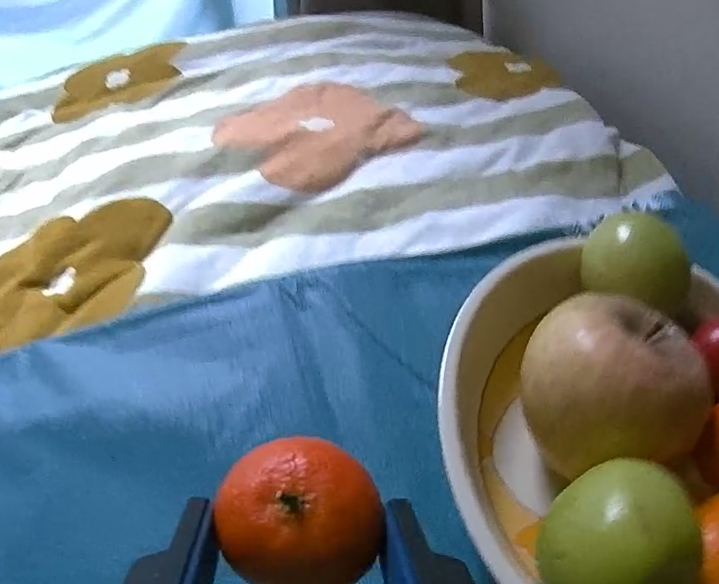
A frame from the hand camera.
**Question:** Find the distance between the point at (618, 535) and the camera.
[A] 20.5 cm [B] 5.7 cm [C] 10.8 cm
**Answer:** C

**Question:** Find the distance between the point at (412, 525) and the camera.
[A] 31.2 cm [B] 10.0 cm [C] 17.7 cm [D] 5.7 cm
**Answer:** B

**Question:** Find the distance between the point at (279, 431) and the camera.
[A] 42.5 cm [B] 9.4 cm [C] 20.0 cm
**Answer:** C

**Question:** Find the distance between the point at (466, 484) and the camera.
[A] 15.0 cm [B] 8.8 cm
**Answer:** A

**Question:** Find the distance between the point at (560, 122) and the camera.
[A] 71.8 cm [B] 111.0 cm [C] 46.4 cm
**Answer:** A

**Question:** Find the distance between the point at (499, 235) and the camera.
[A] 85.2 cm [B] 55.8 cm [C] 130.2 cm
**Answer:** B

